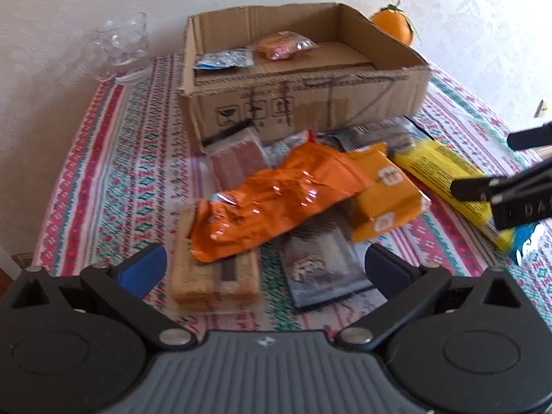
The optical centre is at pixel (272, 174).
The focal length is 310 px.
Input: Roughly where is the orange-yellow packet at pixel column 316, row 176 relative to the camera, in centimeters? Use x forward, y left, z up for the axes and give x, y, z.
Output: [21.5, -3.6, -0.2]
